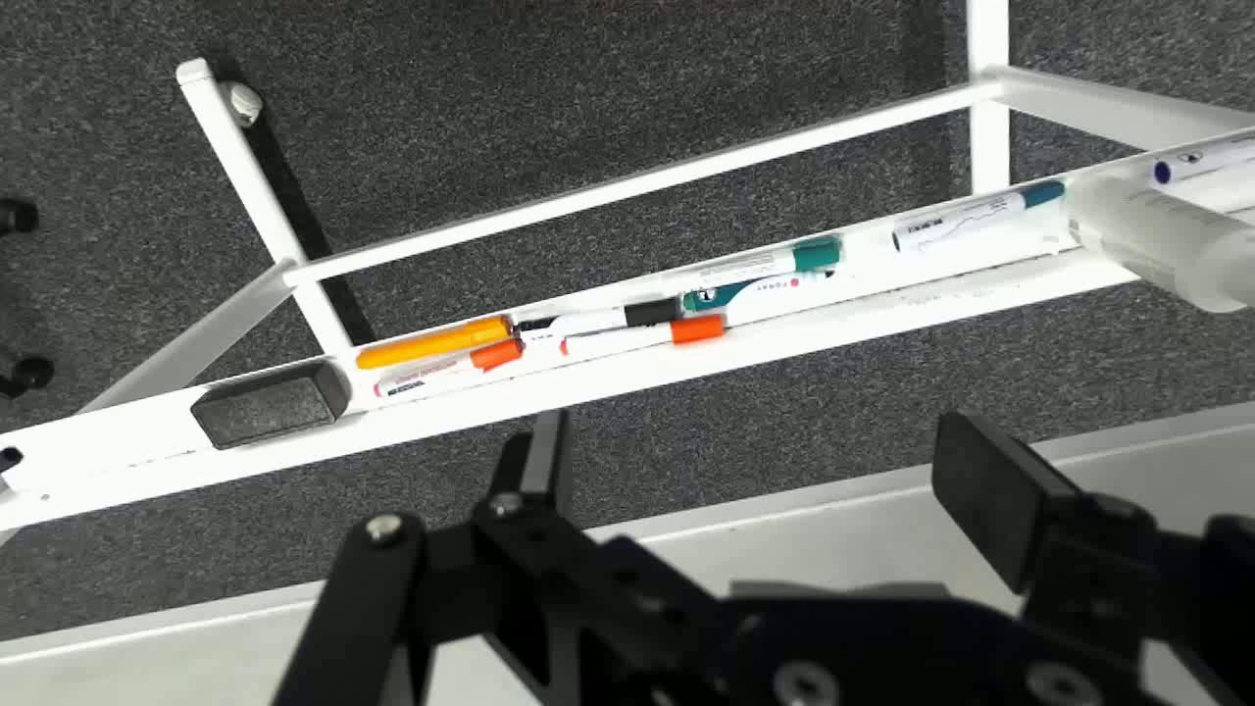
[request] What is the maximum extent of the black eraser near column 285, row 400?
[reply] 13.4 centimetres
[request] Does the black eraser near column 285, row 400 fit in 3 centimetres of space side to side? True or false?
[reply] False
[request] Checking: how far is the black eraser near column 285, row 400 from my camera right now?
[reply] 58.2 centimetres
